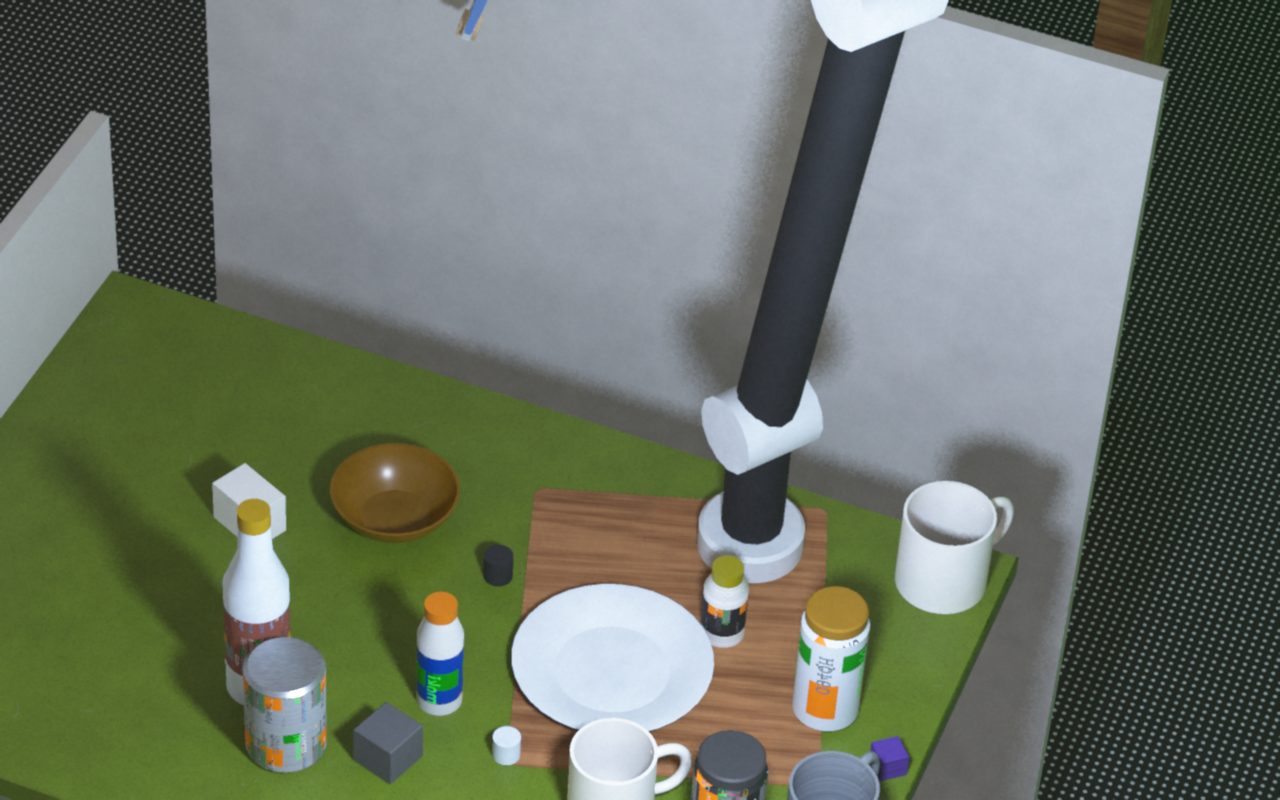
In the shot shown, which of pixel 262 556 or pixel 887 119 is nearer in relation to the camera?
pixel 262 556

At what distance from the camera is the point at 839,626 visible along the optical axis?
356.6cm

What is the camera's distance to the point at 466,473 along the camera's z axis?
3881 millimetres

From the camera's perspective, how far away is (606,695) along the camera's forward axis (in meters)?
3.675

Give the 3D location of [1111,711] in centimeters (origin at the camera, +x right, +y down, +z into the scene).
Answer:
(57.4, 37.9, 480.7)

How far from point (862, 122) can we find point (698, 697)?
620mm

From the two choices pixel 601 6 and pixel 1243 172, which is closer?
pixel 601 6

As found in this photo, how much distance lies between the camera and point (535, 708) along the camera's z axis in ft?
12.023

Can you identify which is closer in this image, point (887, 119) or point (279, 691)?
point (279, 691)

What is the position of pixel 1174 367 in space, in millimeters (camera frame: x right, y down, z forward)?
(711, -43, 5250)

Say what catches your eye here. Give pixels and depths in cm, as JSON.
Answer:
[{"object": "cube", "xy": [890, 758], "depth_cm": 360.8}, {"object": "mug", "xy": [948, 545], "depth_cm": 383.2}]

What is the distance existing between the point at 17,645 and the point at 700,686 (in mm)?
640

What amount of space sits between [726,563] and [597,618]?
5.62 inches

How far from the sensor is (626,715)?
365.4cm

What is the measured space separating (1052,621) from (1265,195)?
55.78 inches

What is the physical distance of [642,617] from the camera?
3740 millimetres

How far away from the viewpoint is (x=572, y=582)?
3.781 m

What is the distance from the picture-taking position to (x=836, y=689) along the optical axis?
361.4 centimetres
